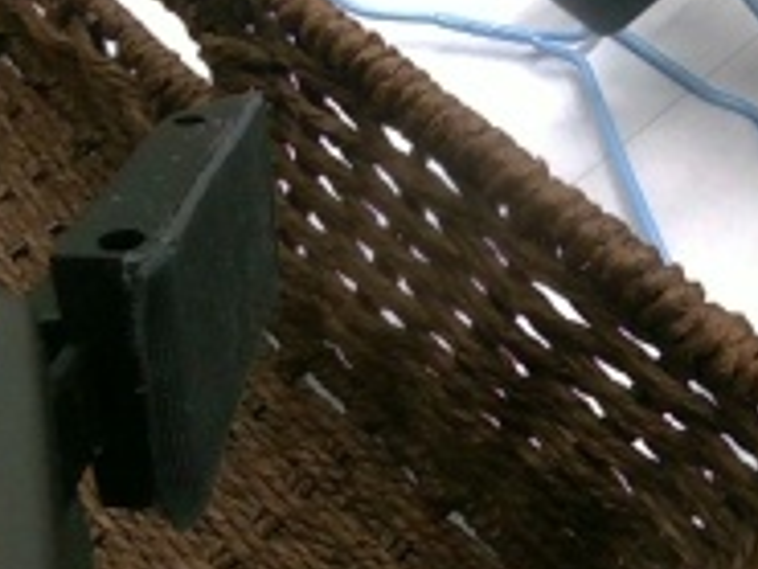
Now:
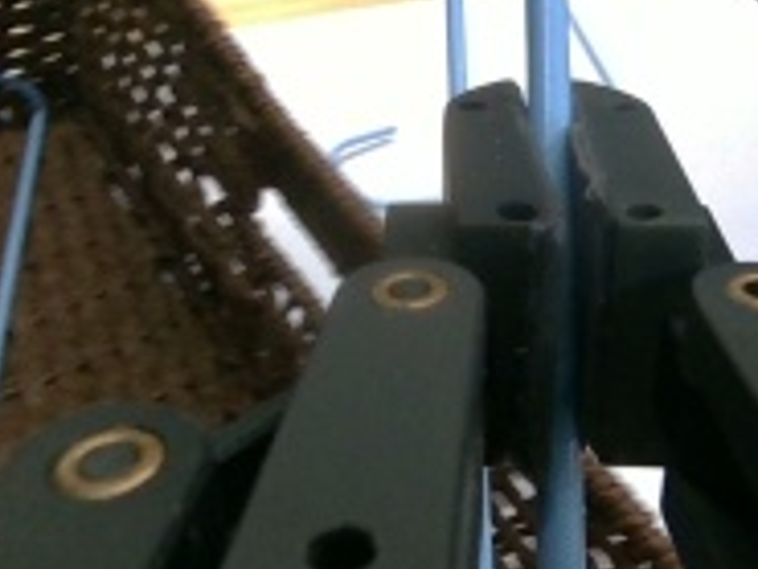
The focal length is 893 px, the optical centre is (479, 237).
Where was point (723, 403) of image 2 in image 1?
on the gripper
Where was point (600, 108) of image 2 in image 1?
moved
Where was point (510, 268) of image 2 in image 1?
on the gripper
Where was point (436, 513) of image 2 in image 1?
on the gripper
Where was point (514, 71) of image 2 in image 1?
out of view
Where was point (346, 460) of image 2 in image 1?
on the gripper
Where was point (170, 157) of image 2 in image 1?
out of view
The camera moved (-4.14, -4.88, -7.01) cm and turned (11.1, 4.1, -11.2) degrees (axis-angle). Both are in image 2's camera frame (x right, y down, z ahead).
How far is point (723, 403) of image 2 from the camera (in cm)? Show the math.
Same point in image 1: it moves with the camera, so can't triangulate
Depth by eye ≈ 7.3 cm
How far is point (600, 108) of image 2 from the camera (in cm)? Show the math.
Same point in image 1: it moved, so can't triangulate
Depth by eye ≈ 11.2 cm
